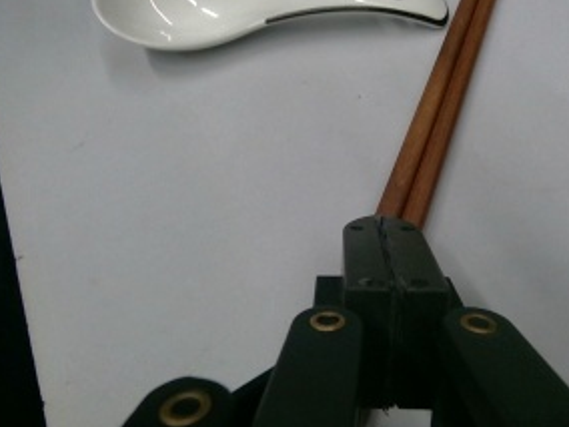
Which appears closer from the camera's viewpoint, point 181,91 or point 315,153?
point 315,153

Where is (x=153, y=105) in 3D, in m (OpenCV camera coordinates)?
(-0.050, -0.042, 0.176)

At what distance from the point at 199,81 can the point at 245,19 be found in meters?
0.030

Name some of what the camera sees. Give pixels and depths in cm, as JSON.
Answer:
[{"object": "chopsticks", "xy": [441, 99], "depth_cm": 14.1}]

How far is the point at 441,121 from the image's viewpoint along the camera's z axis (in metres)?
0.136

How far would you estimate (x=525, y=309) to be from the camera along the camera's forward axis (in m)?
0.110

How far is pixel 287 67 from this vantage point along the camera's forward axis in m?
0.170

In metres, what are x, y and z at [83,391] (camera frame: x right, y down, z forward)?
(-0.057, 0.051, 0.130)

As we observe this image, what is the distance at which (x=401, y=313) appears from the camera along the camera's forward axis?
0.234 feet

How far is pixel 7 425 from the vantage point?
0.671ft

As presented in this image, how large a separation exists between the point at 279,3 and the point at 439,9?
61mm

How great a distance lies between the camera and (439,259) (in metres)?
0.122

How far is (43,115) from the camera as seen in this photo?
187mm

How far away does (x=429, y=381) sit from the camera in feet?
0.234

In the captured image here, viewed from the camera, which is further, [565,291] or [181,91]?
[181,91]

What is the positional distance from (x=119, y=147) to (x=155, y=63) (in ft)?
0.138
